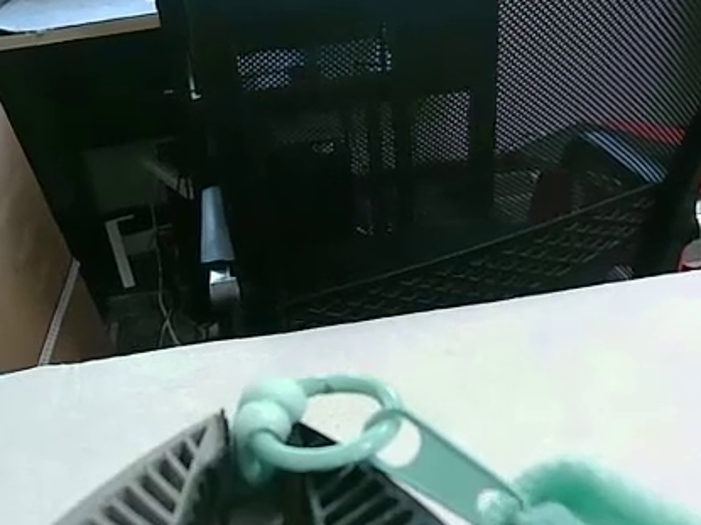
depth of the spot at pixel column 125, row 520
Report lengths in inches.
3.9 in
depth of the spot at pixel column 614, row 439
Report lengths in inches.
12.6 in
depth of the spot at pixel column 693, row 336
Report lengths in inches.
14.4 in
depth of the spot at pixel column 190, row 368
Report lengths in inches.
15.4 in
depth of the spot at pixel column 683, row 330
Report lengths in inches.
14.5 in
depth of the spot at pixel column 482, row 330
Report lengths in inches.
15.2 in
